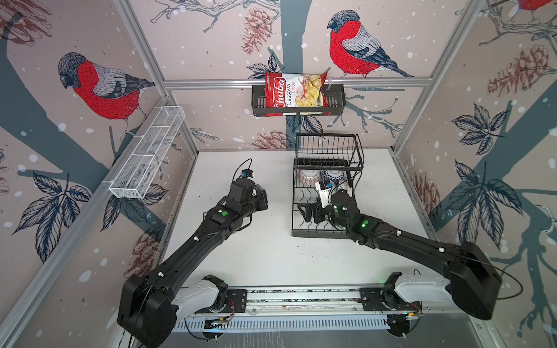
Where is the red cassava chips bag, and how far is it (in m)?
(282, 90), 0.883 m
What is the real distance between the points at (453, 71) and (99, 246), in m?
1.44
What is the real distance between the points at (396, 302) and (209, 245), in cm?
59.4
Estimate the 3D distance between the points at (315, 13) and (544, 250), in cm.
99.9
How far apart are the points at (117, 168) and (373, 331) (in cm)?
98.9
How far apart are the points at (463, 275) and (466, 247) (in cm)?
6.8
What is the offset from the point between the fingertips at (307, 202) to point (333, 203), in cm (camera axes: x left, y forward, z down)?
-5.5, -19.6, -3.0
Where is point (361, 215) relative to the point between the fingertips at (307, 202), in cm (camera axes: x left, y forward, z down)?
-15.1, -16.5, 1.2
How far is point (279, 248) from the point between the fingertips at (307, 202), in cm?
23.0
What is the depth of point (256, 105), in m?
0.95
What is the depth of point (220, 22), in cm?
79.7
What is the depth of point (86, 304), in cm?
59.6
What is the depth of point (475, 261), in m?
0.42
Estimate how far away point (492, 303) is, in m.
0.43
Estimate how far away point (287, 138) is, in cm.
122.5
